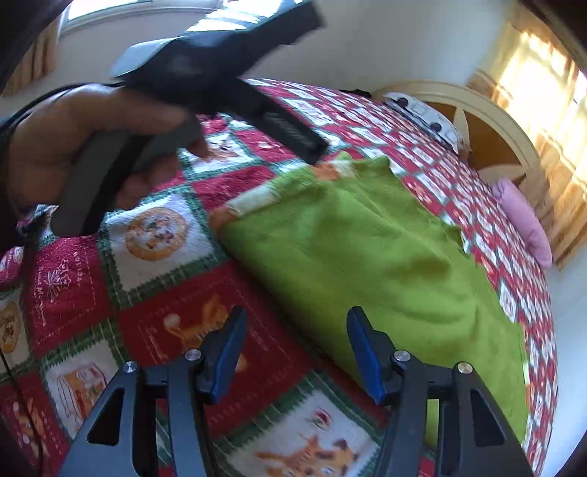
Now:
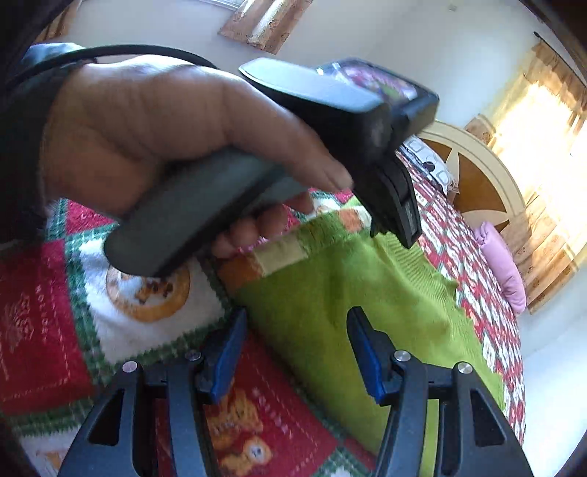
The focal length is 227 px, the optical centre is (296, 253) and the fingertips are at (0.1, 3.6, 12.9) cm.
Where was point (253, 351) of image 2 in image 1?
[241, 282]
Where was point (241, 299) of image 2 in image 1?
[226, 239]
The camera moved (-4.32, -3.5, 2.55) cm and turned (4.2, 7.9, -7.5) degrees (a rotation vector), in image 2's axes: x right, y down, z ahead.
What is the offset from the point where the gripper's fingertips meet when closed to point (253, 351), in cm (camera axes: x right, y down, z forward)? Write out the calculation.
In image 1: (241, 282)
Lens distortion: too large to triangulate
Depth ≈ 11.0 cm
Right of the camera ≈ -2.3 cm
Down from the camera ≈ 5.2 cm
Offset = (right, down, depth) - fingertips = (-2.3, 5.2, 11.0) - (0.1, 3.6, 12.9) = (-2.4, 1.6, -1.9) cm
If I closed now, would that point be between the fingertips? maybe
